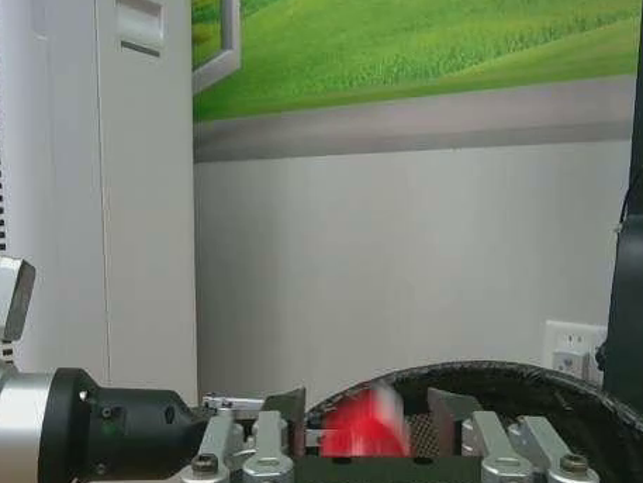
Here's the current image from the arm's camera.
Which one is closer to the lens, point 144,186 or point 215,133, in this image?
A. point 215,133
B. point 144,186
B. point 144,186
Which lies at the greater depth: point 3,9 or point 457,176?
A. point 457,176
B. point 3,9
A. point 457,176
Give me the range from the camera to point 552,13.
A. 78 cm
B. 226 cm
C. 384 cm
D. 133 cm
A. 78 cm
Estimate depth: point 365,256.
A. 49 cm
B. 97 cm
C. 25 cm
B. 97 cm
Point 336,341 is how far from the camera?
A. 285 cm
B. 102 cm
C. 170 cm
B. 102 cm
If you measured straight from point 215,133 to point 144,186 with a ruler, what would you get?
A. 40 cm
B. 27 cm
A. 40 cm
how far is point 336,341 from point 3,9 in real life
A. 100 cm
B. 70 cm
B. 70 cm
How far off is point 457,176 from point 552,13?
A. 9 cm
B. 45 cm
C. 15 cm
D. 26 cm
D. 26 cm
